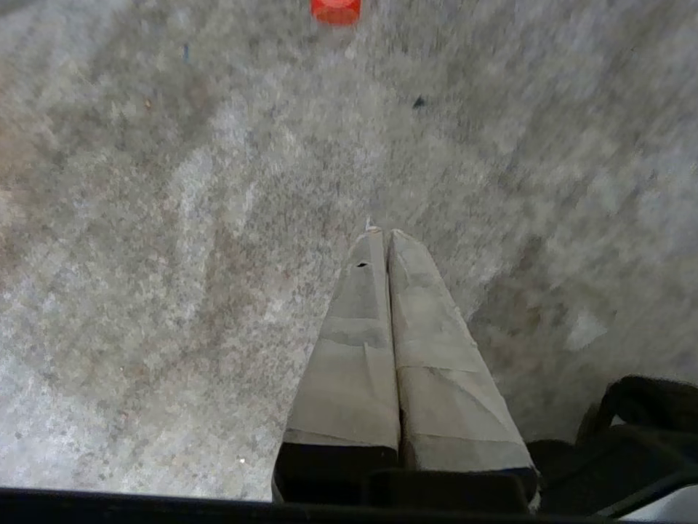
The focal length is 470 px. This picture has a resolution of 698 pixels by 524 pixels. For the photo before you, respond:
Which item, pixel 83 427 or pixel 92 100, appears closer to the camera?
pixel 92 100

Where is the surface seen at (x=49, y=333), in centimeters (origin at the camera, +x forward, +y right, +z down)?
(54.1, -35.3, 8.4)

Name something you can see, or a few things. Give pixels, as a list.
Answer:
- red die (334,10)

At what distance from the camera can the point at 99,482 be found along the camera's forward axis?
1.872 feet

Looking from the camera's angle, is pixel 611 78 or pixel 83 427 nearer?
pixel 611 78

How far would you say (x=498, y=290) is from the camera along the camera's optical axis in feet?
1.767

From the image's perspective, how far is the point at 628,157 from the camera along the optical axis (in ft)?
1.704

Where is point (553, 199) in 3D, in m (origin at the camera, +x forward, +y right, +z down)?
(0.525, 0.225, -0.069)

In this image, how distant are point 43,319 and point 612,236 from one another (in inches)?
25.91

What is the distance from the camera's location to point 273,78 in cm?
50.5

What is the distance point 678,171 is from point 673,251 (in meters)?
0.088

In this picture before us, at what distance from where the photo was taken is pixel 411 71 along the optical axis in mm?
505

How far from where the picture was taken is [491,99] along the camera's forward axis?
0.510m

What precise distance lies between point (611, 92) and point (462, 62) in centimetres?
16.3

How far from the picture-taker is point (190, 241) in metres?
0.527

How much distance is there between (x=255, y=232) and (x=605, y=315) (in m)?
0.410

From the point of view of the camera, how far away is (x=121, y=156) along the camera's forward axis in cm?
51.4
